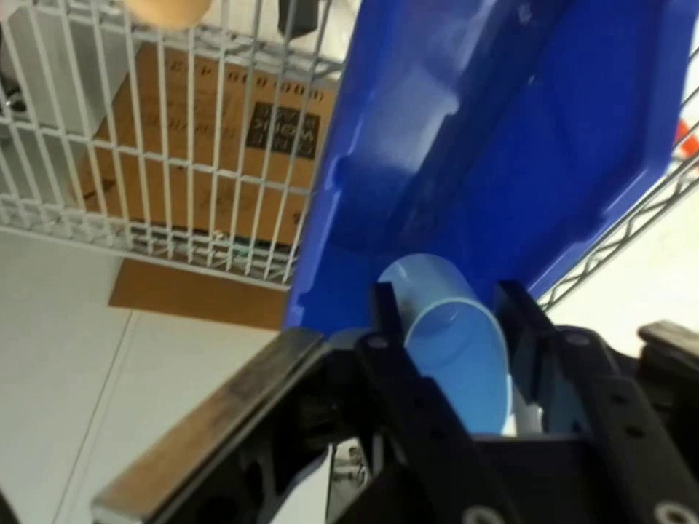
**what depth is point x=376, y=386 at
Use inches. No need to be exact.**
4

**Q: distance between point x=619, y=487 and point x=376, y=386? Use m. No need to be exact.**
0.04

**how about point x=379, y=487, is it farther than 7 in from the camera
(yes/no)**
no

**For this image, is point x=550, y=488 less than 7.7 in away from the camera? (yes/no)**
yes

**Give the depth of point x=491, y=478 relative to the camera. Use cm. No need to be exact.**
7

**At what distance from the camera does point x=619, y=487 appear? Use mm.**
74

